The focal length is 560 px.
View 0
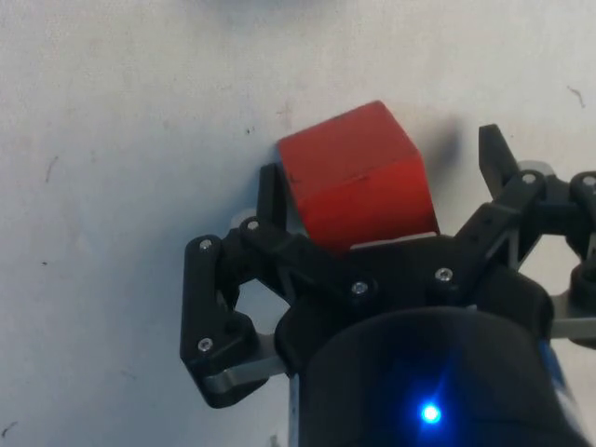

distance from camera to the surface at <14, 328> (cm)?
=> Approximately 27.8 cm
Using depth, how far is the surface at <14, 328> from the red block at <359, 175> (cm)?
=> Approximately 18.9 cm
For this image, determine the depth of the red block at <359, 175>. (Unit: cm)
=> Approximately 20.1 cm
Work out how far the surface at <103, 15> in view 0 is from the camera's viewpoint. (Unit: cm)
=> Approximately 20.1 cm
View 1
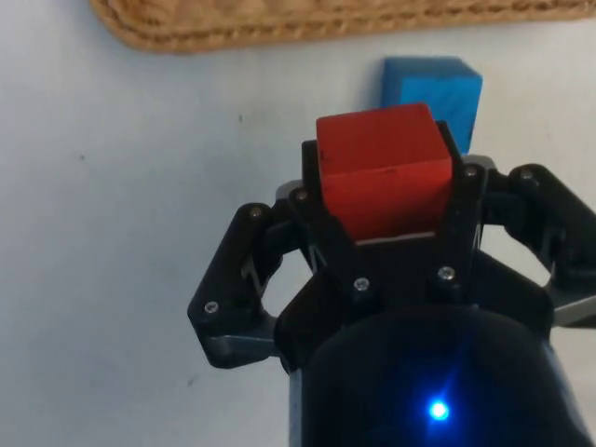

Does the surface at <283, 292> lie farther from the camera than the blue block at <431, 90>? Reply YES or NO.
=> YES
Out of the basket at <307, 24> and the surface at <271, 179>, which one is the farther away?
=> The surface at <271, 179>
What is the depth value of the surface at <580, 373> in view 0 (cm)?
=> Approximately 37.4 cm
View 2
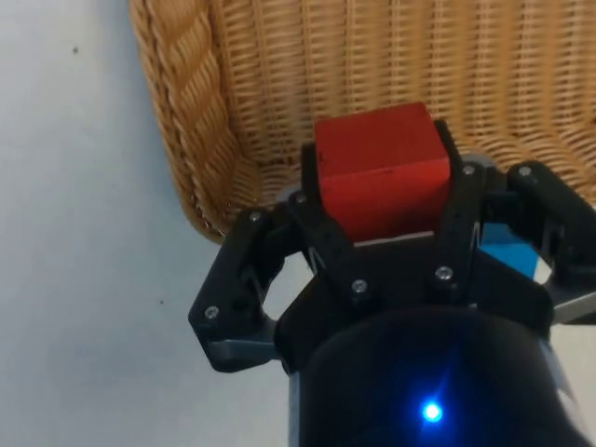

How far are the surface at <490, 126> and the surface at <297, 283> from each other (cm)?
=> Approximately 17.2 cm
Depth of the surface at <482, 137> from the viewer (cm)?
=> Approximately 35.4 cm
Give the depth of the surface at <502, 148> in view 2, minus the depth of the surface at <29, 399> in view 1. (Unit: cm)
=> -15.4 cm
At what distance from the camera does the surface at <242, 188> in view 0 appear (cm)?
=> Approximately 25.2 cm
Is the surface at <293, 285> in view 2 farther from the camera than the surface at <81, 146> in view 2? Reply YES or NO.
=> YES
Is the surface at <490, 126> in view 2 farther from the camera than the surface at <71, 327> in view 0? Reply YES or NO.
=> YES
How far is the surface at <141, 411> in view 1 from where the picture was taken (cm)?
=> Approximately 52.0 cm
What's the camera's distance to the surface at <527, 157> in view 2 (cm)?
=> Approximately 34.3 cm
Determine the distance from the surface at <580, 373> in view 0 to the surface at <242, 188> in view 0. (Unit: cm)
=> Approximately 26.6 cm
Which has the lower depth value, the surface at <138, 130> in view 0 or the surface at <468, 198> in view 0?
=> The surface at <138, 130> in view 0
